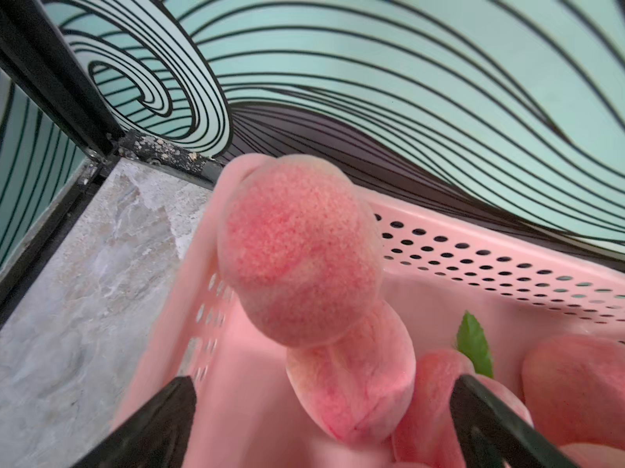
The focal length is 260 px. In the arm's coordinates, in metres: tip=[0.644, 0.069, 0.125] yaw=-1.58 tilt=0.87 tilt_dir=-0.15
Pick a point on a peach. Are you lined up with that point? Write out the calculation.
Peach: pixel (350, 377)
Where the gripper would land if lowered straight down: (307, 377)
Offset right in the image ≈ 0.020 m
Offset up in the image ≈ 0.000 m
Image right, in the arm's axes = (cos(yaw), sin(yaw)) = (cos(-1.58), sin(-1.58)) = (-0.009, -1.000)
Image up, in the arm's axes = (-sin(yaw), cos(yaw)) = (1.000, -0.009)
Move = offset right × image right + offset up × image up = 0.020 × (-0.009, -1.000) + 0.000 × (1.000, -0.009) = (0.000, -0.020) m
New position = tip + move = (0.644, 0.069) + (0.000, -0.020) = (0.644, 0.049) m
Distance to move = √(0.000² + (-0.020)²) = 0.02000 m
Lined up (within 0.02 m)? 0.02000 ≥ 0.02, so no
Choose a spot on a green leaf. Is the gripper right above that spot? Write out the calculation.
Green leaf: pixel (470, 337)
Where the gripper would land if lowered straight down: (307, 377)
Offset right in the image ≈ 0.111 m
Offset up in the image ≈ 0.019 m
Image right, in the arm's axes = (cos(yaw), sin(yaw)) = (cos(-1.58), sin(-1.58)) = (-0.009, -1.000)
Image up, in the arm's axes = (-sin(yaw), cos(yaw)) = (1.000, -0.009)
Move = offset right × image right + offset up × image up = 0.111 × (-0.009, -1.000) + 0.019 × (1.000, -0.009) = (0.018, -0.111) m
New position = tip + move = (0.644, 0.069) + (0.018, -0.111) = (0.662, -0.042) m
Distance to move = √(0.018² + (-0.111)²) = 0.112 m
Lined up (within 0.02 m)? 0.112 ≥ 0.02, so no
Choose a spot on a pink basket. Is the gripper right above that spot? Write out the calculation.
Pink basket: pixel (534, 293)
Where the gripper would land if lowered straight down: (307, 377)
Offset right in the image ≈ 0.177 m
Offset up in the image ≈ 0.049 m
Image right, in the arm's axes = (cos(yaw), sin(yaw)) = (cos(-1.58), sin(-1.58)) = (-0.009, -1.000)
Image up, in the arm's axes = (-sin(yaw), cos(yaw)) = (1.000, -0.009)
Move = offset right × image right + offset up × image up = 0.177 × (-0.009, -1.000) + 0.049 × (1.000, -0.009) = (0.047, -0.177) m
New position = tip + move = (0.644, 0.069) + (0.047, -0.177) = (0.691, -0.108) m
Distance to move = √(0.047² + (-0.177)²) = 0.183 m
Lined up (within 0.02 m)? 0.183 ≥ 0.02, so no
